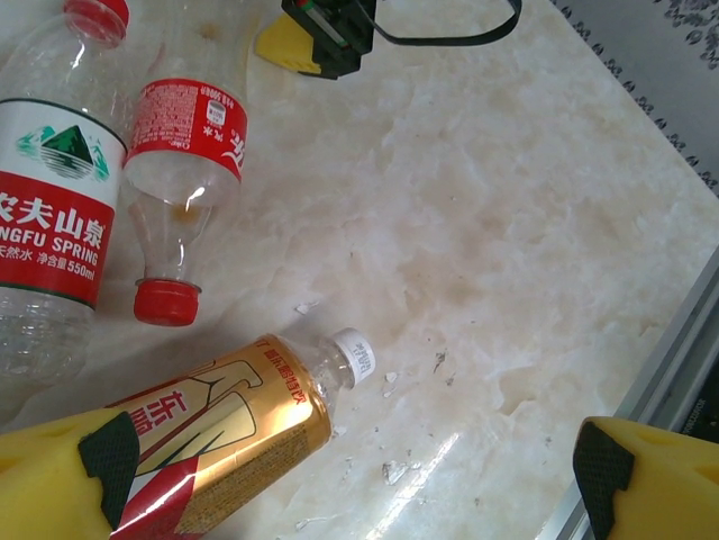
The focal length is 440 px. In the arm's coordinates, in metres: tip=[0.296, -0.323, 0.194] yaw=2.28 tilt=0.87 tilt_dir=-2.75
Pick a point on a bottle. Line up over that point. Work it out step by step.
Bottle: at (228, 426)
Where the gripper would land: (264, 437)
Offset right in the picture ~ -0.016 m
Offset up in the picture ~ 0.004 m
Picture right, in the arm's axes = (cos(yaw), sin(yaw)) = (cos(2.28), sin(2.28)) = (-0.651, 0.759)
Picture up, in the arm's axes = (-sin(yaw), cos(yaw)) = (-0.759, -0.651)
Move = offset right * picture right + offset up * picture up = -0.016 * (-0.651, 0.759) + 0.004 * (-0.759, -0.651) = (0.007, -0.015) m
Goal = tip + move = (0.296, -0.323) + (0.007, -0.015) = (0.303, -0.338) m
Distance to move = sqrt(0.007**2 + (-0.015)**2) = 0.017 m
Already lined up (within 0.02 m)? 0.017 < 0.02, so yes
